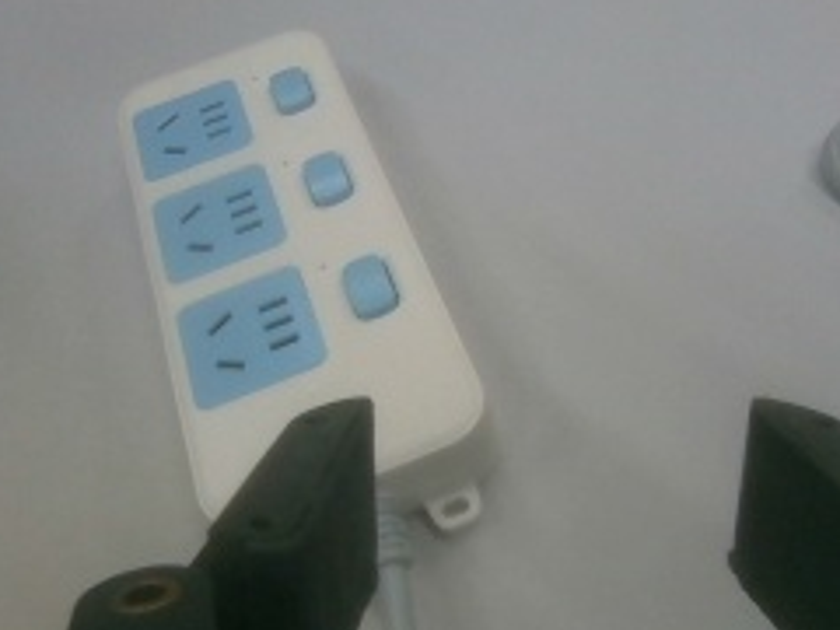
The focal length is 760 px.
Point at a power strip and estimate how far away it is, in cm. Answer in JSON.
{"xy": [306, 323], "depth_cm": 19.3}
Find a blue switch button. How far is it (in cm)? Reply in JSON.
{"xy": [372, 292], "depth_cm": 19.3}
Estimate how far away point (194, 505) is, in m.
0.207
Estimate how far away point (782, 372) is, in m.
0.212
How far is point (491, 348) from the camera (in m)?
0.223
